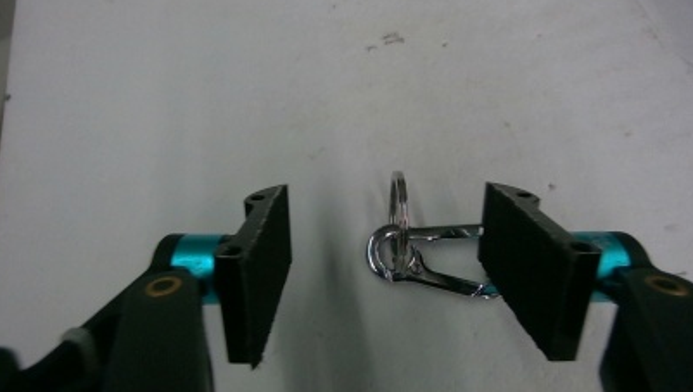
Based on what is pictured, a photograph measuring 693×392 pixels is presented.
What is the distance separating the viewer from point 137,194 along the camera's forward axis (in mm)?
137

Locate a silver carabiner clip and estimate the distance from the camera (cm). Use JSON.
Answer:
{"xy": [417, 259], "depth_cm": 12.0}

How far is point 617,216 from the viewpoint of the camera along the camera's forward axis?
0.122 metres

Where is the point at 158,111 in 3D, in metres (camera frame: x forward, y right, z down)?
(0.149, -0.075, -0.034)

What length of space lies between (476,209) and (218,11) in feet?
0.450

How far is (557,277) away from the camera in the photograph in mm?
69

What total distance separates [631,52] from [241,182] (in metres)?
0.157

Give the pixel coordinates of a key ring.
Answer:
(398, 199)

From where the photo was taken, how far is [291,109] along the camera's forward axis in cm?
14.5

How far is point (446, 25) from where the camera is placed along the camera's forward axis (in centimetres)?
15.4

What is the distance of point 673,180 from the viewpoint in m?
0.126

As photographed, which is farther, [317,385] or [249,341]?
[317,385]

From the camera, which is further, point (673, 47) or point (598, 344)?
point (673, 47)

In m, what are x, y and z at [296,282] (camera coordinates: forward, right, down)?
(0.122, -0.016, 0.028)

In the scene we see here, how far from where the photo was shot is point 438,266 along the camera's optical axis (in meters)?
0.121

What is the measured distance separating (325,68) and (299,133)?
3.1 cm

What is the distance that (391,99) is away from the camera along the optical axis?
0.473ft

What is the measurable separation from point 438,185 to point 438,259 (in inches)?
1.02

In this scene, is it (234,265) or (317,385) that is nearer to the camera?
(234,265)
